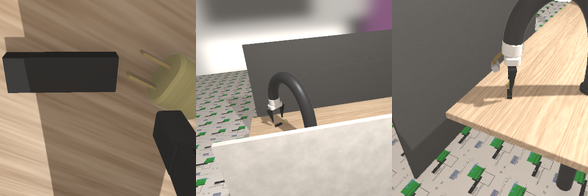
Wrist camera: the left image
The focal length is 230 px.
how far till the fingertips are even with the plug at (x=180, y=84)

Around 1.2 inches.

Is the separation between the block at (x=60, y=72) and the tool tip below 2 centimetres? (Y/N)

N.

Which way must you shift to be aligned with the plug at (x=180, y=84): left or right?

Right.

